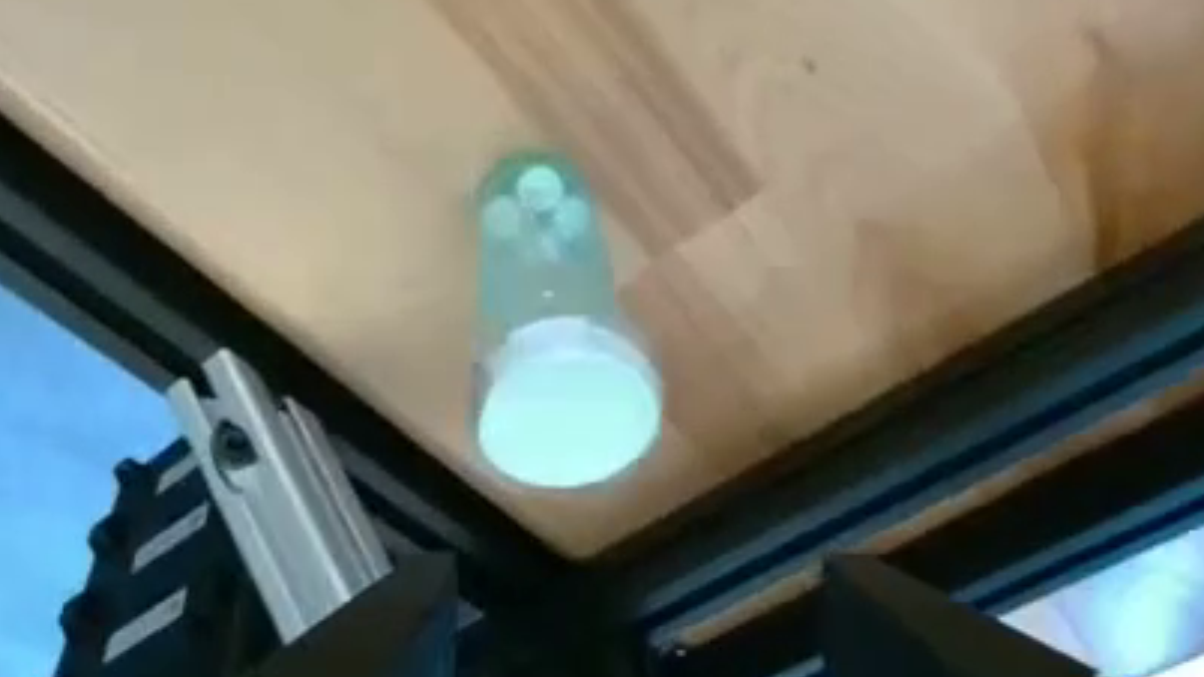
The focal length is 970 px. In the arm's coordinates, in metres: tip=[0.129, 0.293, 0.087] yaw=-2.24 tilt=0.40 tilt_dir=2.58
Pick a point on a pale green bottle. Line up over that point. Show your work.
Pale green bottle: at (552, 334)
Where the gripper would land: (633, 408)
Offset right in the image ≈ -0.011 m
Offset up in the image ≈ 0.009 m
Image right, in the arm's axes = (cos(yaw), sin(yaw)) = (cos(-2.24), sin(-2.24)) = (-0.620, -0.784)
Image up, in the arm's axes = (-sin(yaw), cos(yaw)) = (0.784, -0.620)
Move = offset right * image right + offset up * image up = -0.011 * (-0.620, -0.784) + 0.009 * (0.784, -0.620) = (0.014, 0.003) m
Target = tip + move = (0.129, 0.293) + (0.014, 0.003) = (0.143, 0.296) m
Distance to move = sqrt(0.014^2 + 0.003^2) = 0.014 m
Lined up to begin with (within 0.02 m)? 0.014 < 0.02, so yes
